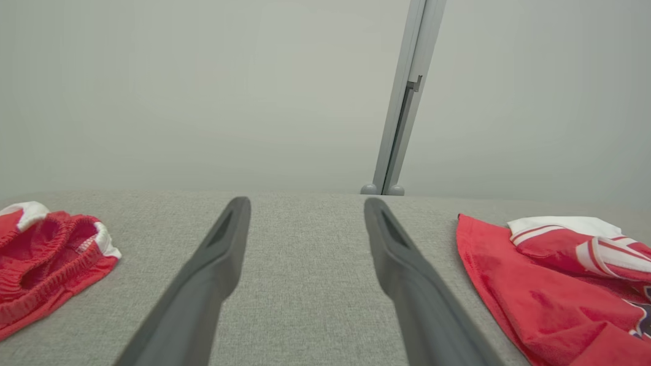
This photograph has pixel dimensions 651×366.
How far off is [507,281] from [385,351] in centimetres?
13.0

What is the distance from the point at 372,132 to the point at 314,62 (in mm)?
198

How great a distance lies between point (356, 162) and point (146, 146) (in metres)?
0.470

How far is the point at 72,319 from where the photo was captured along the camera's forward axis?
200 mm

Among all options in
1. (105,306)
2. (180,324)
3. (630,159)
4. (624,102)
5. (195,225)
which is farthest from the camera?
(630,159)

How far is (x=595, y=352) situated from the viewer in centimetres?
16.8

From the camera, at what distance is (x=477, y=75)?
64.8cm

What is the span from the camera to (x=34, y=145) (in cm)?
60.9

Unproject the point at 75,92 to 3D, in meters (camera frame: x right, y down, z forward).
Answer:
(-0.499, -0.182, 0.572)

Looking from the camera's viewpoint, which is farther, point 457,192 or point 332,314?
point 457,192

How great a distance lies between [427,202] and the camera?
16.61 inches

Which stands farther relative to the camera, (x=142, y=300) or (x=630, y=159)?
(x=630, y=159)

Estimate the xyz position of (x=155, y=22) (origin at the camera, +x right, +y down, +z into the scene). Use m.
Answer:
(-0.311, -0.295, 0.536)

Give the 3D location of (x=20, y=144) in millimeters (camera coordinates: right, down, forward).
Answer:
(-658, -84, 605)

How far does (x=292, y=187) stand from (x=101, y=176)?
0.437 m

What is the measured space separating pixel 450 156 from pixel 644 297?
509 mm

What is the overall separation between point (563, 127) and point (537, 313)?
67.6 centimetres

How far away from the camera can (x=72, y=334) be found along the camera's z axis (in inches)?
7.50

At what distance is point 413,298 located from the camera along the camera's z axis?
70 millimetres

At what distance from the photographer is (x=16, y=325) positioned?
182 millimetres

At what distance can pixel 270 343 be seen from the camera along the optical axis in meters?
0.201

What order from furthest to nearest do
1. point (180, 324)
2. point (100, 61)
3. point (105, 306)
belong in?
1. point (100, 61)
2. point (105, 306)
3. point (180, 324)

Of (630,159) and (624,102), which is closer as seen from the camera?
(624,102)
